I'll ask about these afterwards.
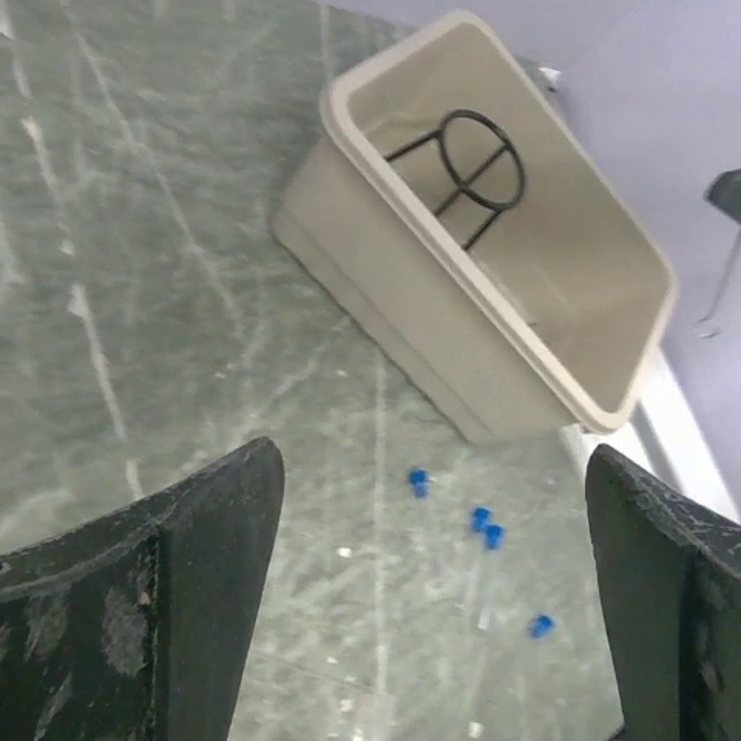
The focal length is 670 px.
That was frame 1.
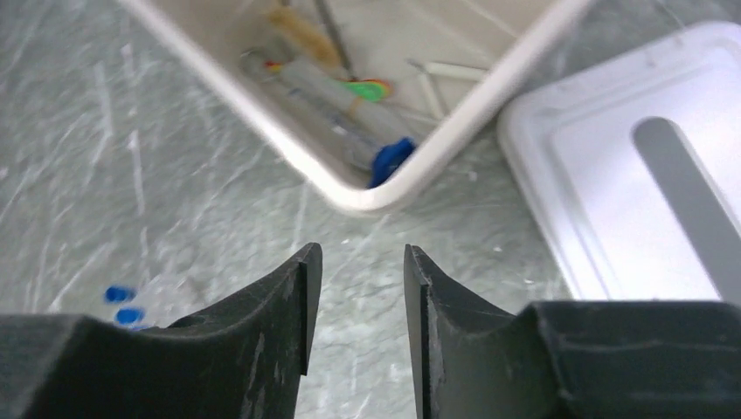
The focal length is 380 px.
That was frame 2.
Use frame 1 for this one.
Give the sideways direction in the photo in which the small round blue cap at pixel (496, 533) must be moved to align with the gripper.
left
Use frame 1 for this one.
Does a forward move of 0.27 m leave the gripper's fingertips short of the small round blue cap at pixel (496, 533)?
No
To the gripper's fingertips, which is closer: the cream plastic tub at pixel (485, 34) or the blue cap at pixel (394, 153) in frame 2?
blue cap
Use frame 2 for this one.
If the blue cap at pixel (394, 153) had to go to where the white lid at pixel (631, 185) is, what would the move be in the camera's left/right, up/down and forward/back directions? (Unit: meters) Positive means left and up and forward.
(-0.187, -0.026, -0.003)
